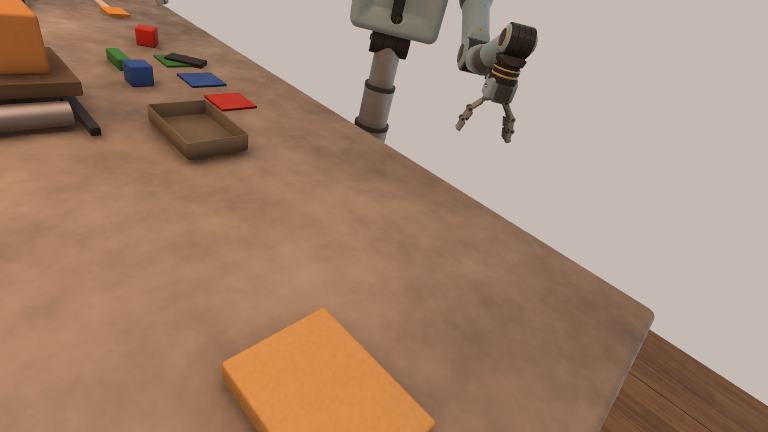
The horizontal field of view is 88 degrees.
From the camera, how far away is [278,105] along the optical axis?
1.031 meters

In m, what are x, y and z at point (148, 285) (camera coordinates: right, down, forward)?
(-0.286, 0.084, 0.481)

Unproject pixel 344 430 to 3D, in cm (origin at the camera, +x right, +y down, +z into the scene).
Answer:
(-3.6, 19.6, 36.2)

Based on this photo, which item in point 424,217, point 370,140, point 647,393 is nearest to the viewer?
point 424,217

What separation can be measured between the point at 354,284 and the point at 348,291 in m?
0.017

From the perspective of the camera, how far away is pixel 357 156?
0.892 meters

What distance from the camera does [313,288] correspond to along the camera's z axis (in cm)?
53.7

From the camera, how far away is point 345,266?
58.7 centimetres

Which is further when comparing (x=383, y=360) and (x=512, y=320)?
(x=512, y=320)

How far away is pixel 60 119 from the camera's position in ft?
2.285

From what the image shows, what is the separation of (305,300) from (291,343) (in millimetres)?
96

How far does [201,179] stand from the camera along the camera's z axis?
0.685 meters

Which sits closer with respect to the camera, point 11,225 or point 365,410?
point 365,410

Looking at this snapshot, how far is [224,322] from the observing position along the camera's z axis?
462 mm

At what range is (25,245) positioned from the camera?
0.488m

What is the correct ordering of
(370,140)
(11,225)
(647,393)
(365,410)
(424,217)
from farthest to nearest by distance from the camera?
(647,393) > (370,140) > (424,217) > (11,225) > (365,410)

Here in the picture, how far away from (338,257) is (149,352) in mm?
268

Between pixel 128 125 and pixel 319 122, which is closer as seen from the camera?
pixel 128 125

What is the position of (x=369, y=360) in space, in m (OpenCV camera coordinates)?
(-0.016, 0.156, 0.429)

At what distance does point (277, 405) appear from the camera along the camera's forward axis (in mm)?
367

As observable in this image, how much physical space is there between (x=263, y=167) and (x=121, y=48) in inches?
28.36

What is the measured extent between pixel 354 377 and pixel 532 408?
217 mm

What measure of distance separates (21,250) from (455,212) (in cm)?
65.9
